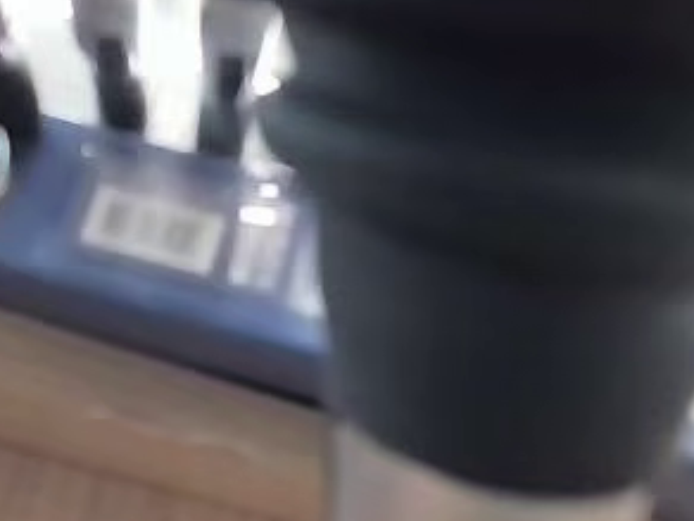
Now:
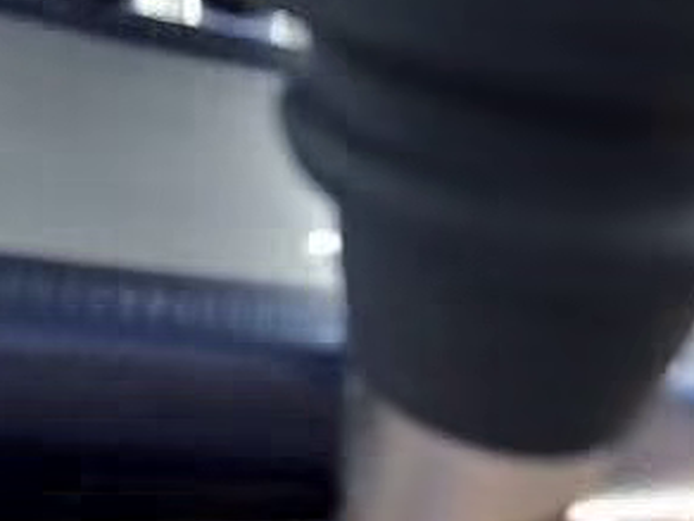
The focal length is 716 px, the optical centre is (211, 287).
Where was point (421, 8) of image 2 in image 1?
on the gripper
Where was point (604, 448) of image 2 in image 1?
on the gripper
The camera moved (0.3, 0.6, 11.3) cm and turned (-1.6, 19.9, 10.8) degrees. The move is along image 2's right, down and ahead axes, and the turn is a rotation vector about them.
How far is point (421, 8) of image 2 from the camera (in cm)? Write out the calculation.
Same point in image 1: it moves with the camera, so can't triangulate
Estimated depth ≈ 4.8 cm
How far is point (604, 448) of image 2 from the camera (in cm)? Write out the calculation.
Same point in image 1: it moves with the camera, so can't triangulate
Estimated depth ≈ 6.8 cm
